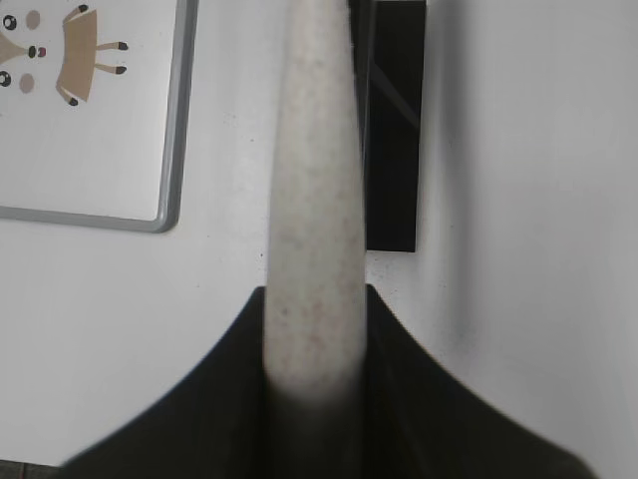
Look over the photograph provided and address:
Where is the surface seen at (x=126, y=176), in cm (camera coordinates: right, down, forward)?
(-13.0, -3.0, 32.8)

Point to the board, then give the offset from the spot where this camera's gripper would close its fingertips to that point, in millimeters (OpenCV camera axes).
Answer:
[170,150], offset (-98, -72, 203)

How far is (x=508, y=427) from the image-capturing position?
2.55 inches

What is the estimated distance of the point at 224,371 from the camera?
8.1 centimetres

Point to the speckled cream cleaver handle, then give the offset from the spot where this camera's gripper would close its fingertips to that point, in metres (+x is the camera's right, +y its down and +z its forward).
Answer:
(313, 230), offset (0.000, -0.024, -0.038)

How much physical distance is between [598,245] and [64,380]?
35.9 centimetres

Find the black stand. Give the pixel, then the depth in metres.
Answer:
(393, 150), 0.307 metres

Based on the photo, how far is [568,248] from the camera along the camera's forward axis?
301mm

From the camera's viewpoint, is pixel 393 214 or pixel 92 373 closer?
pixel 393 214

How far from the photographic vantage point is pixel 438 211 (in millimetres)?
310

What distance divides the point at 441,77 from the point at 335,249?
25.6 cm

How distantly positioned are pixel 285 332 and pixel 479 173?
0.251 meters

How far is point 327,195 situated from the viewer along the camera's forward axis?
84 mm

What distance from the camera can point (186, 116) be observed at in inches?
12.97

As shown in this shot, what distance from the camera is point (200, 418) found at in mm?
68

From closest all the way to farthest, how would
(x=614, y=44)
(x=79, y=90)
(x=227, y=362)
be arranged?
(x=227, y=362), (x=614, y=44), (x=79, y=90)

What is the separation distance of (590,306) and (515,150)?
0.345ft

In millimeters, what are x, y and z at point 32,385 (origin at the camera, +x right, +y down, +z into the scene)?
(-199, 114, 340)

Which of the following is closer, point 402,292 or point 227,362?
point 227,362

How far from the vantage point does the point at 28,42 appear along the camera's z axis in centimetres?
33.6
